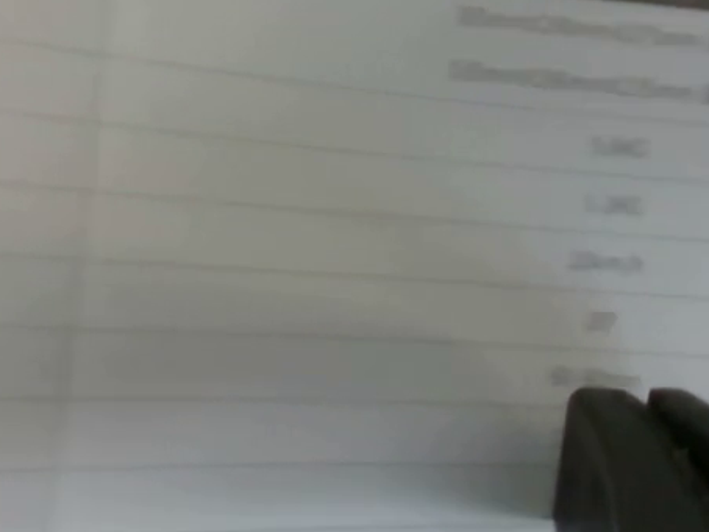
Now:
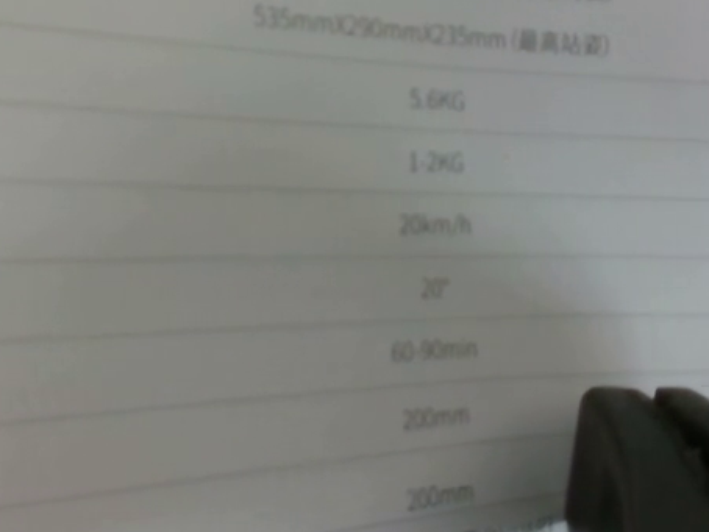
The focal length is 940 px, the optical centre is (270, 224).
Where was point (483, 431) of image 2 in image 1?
hidden
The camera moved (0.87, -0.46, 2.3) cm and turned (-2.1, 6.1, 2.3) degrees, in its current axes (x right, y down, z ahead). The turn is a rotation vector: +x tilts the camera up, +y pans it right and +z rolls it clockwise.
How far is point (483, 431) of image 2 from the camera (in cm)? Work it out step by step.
Match in image 1: hidden, so can't triangulate
Depth: about 16.5 cm
